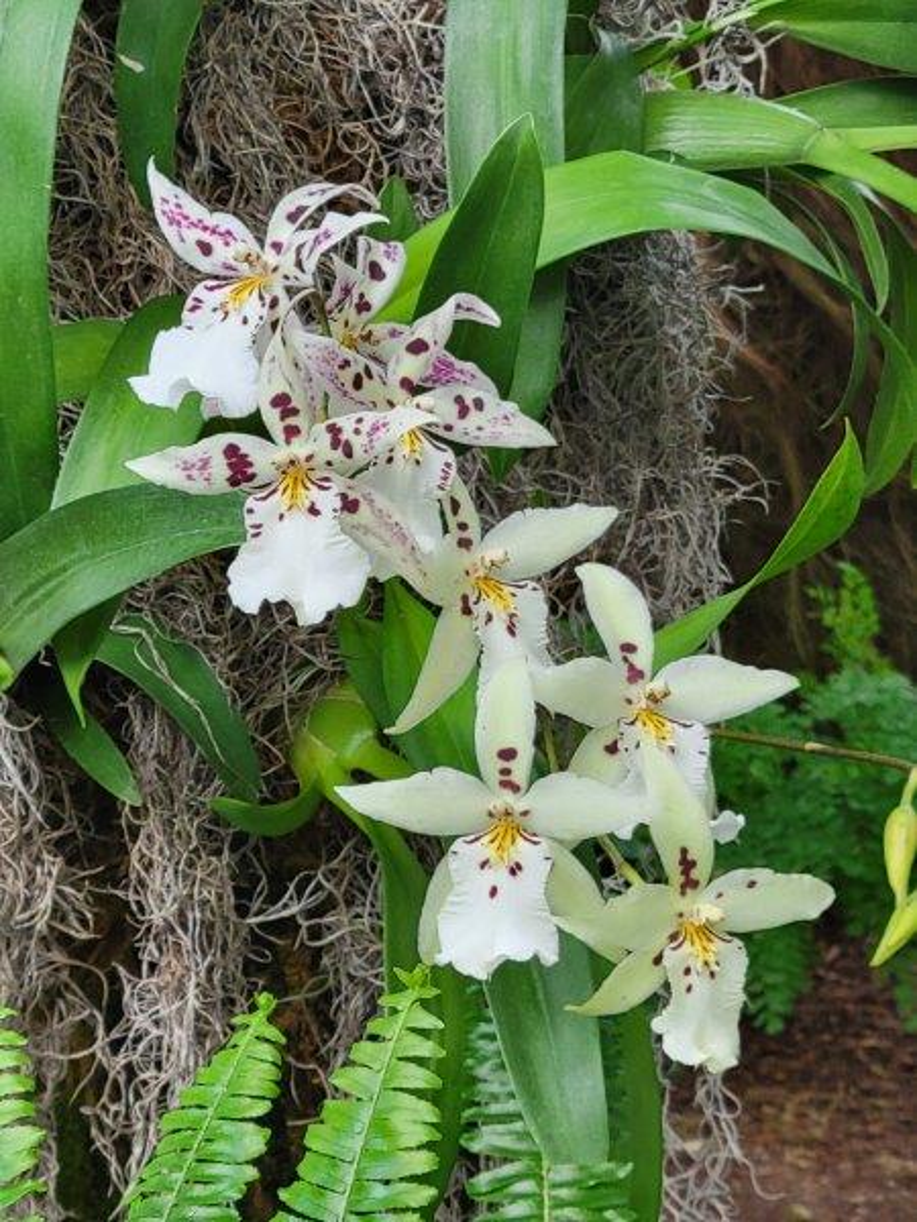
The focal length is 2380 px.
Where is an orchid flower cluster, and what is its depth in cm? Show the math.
Pixel: (490, 599)
Endpoints: (153, 172), (734, 1058)
Apparent span = √((734 − 153)² + (1058 − 172)²) = 1060 px
Actual span ≈ 31.6 cm
Depth = focal length × actual span / apparent span = 2380 × 31.6 / 1060 = 71.0 cm
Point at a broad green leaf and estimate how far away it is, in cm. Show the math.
Pixel: (628, 212)
Endpoints: (412, 237), (771, 204)
Apparent span = √((771 − 412)² + (237 − 204)²) = 361 px
Actual span ≈ 11.5 cm
Depth = focal length × actual span / apparent span = 2380 × 11.5 / 361 = 75.8 cm
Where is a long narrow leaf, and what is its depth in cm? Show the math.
Pixel: (785, 554)
Endpoints: (659, 664), (862, 469)
Apparent span = √((862 − 659)² + (664 − 469)²) = 281 px
Actual span ≈ 8.9 cm
Depth = focal length × actual span / apparent span = 2380 × 8.9 / 281 = 75.4 cm
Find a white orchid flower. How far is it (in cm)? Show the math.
Pixel: (685, 929)
Endpoints: (673, 762), (685, 1064)
Apparent span = √((685 − 673)² + (1064 − 762)²) = 302 px
Actual span ≈ 9.2 cm
Depth = focal length × actual span / apparent span = 2380 × 9.2 / 302 = 72.5 cm
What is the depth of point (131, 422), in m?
0.75
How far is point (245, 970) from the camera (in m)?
0.88
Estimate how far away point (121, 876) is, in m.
0.88
